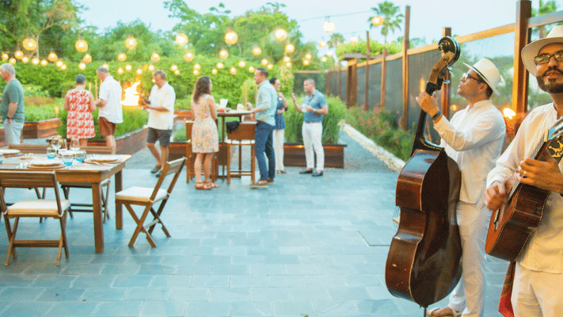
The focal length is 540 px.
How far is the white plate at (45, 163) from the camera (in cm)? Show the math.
Edges: (29, 162), (62, 162)
Actual span ≈ 30.1 cm
Span in the image = 62 − 29 = 33 px
Depth = focal length × actual span / span in the image = 540 × 30.1 / 33 = 492.5 cm
